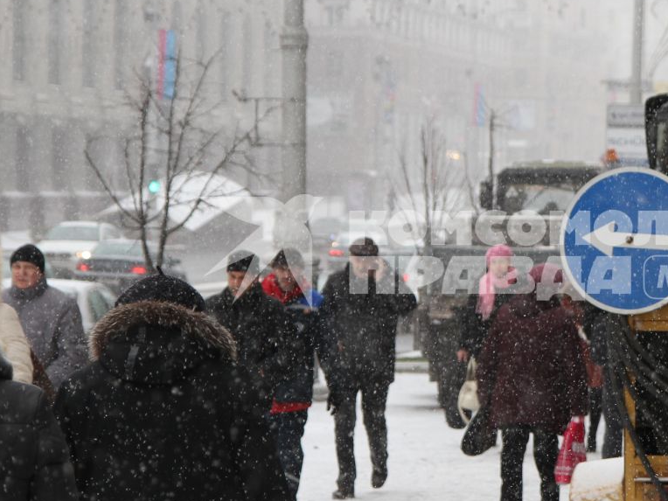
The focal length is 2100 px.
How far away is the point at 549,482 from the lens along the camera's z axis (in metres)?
13.5

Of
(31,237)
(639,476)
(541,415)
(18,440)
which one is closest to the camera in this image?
(18,440)

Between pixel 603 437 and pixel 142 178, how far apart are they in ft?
21.4

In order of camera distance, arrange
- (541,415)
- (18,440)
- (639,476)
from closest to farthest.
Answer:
(18,440), (639,476), (541,415)

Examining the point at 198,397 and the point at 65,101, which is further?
the point at 65,101

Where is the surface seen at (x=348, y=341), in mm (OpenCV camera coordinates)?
(100, 627, 14498)

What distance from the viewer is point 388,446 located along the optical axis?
17.8 m

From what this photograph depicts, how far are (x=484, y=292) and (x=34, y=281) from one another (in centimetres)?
551

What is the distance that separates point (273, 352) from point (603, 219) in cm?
360

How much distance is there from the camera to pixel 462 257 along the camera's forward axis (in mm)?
22391

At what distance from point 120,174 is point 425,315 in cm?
5747

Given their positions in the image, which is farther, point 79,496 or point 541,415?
point 541,415

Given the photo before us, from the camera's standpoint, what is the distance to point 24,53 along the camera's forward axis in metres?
74.2

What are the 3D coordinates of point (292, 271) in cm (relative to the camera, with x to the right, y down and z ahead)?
(-26, 13, 1315)

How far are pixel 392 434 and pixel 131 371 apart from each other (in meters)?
14.4

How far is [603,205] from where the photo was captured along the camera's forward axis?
9.06 metres

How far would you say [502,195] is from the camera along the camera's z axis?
2483cm

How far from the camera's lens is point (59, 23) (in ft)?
251

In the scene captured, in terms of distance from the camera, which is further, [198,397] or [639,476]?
[639,476]

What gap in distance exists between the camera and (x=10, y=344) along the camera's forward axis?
9.57m

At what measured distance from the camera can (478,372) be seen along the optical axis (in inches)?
547

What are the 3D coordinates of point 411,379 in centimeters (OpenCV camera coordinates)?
(98, 164, 2662)

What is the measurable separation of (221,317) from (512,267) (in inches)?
178
